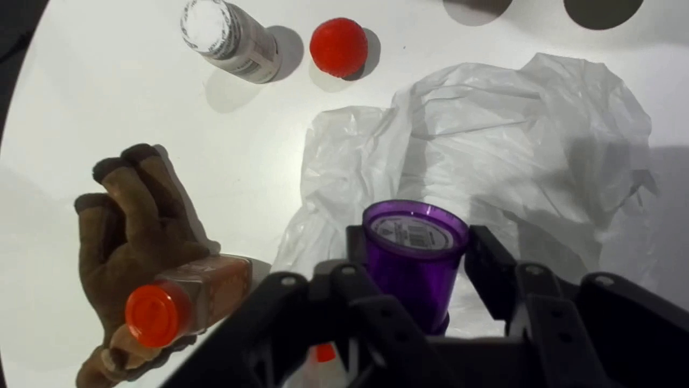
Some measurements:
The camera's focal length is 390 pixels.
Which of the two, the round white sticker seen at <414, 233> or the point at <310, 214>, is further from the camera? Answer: point at <310, 214>
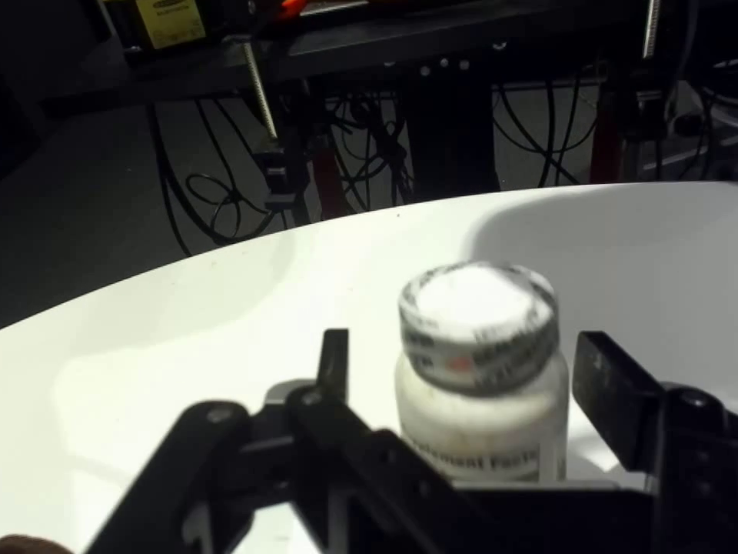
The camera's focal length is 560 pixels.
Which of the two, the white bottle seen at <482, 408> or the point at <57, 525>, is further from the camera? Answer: point at <57, 525>
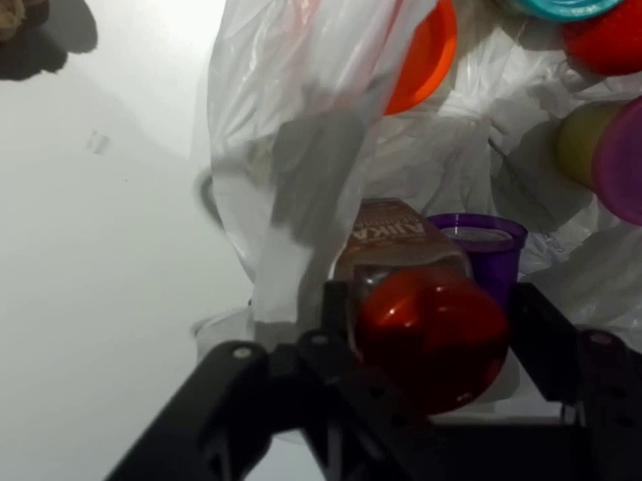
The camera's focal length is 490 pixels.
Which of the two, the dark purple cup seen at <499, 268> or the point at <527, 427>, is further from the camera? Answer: dark purple cup seen at <499, 268>
